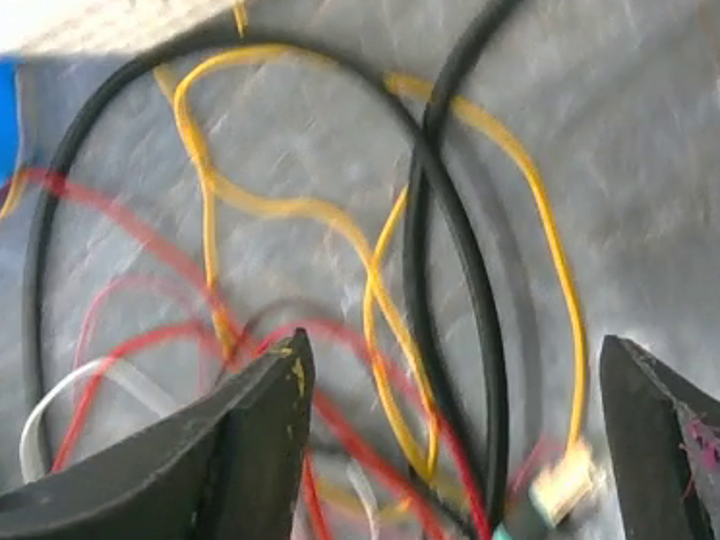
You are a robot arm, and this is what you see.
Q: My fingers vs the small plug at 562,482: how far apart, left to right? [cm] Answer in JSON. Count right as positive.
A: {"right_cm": 2.5}
